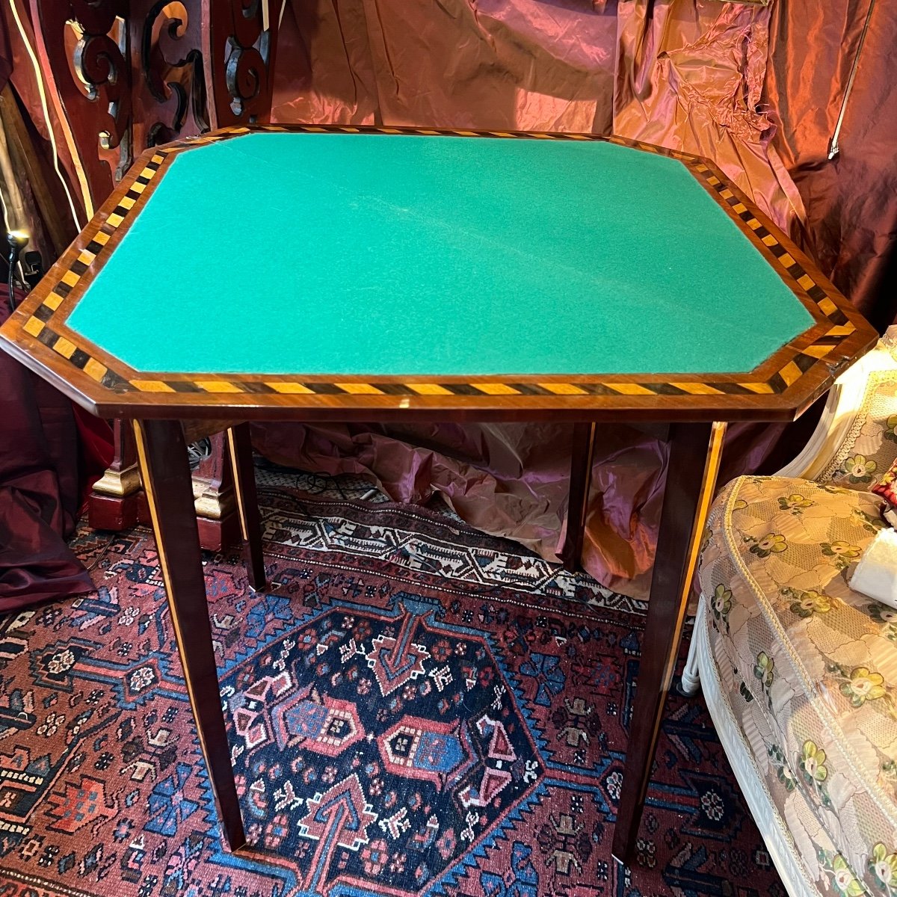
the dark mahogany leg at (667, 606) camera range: 157.4 centimetres
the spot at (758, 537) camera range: 170.3 centimetres
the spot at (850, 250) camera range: 210.4 centimetres
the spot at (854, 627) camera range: 154.5 centimetres
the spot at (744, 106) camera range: 215.6 centimetres
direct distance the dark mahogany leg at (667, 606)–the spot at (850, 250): 86.6 centimetres
